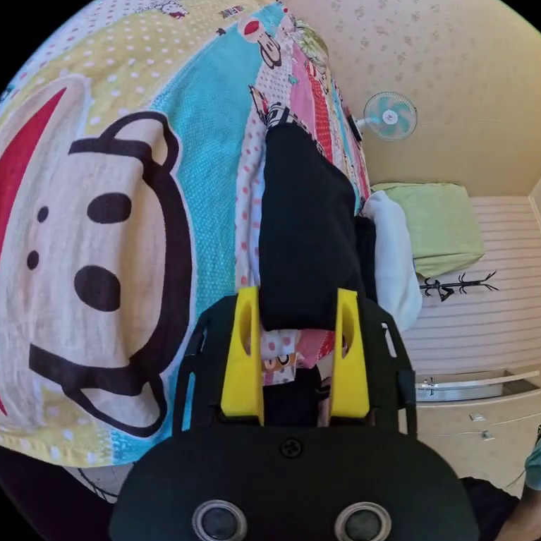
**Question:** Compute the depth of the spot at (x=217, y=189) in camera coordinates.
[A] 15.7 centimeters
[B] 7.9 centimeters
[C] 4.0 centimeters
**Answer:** [A]

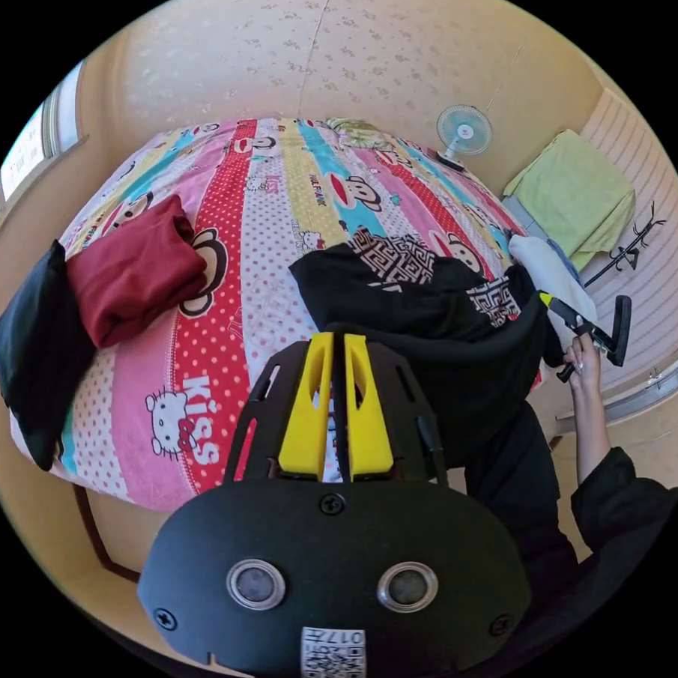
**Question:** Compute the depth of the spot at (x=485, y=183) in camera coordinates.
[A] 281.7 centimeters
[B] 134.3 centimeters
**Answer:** [B]

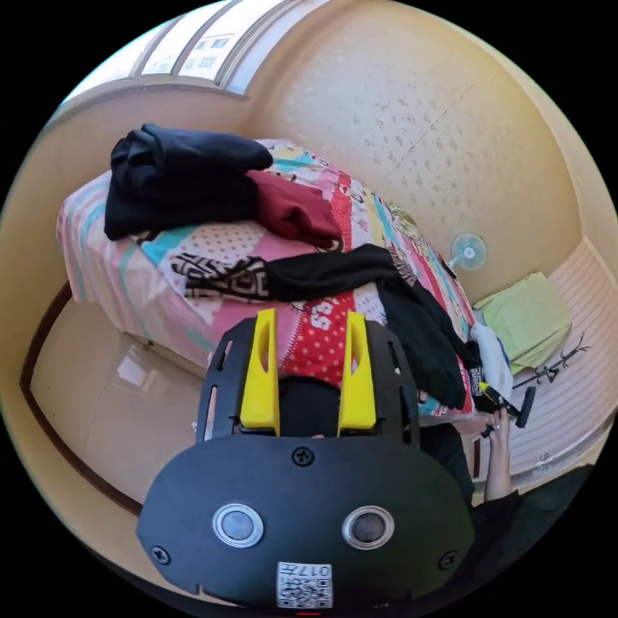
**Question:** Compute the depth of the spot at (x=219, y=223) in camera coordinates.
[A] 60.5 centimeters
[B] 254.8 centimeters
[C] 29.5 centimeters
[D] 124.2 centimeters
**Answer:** [C]

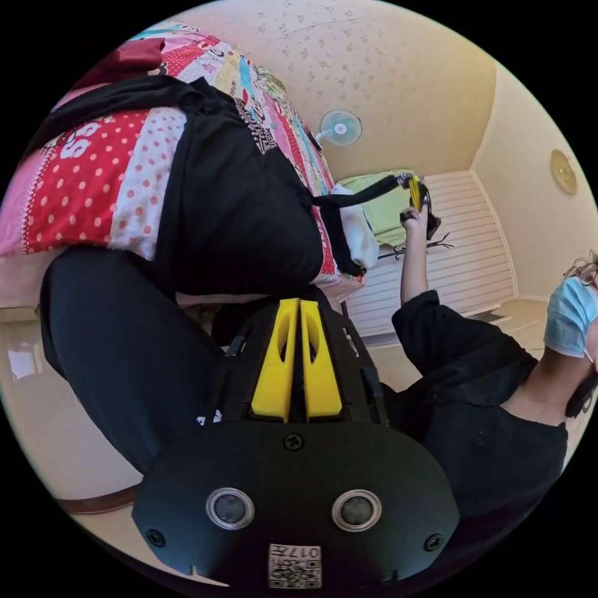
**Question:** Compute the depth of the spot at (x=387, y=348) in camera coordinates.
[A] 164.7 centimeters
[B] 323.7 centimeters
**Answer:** [A]

